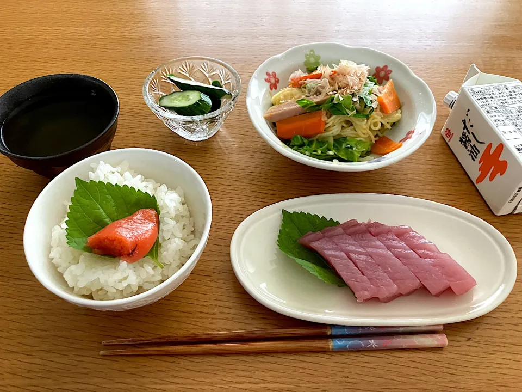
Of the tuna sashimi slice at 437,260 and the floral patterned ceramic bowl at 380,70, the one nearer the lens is the tuna sashimi slice.
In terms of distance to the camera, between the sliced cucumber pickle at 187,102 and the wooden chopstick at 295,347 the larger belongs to the sliced cucumber pickle.
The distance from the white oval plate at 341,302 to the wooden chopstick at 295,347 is forty-five millimetres.
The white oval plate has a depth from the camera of three hundred eighty-five millimetres.
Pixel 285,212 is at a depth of four hundred eighteen millimetres.
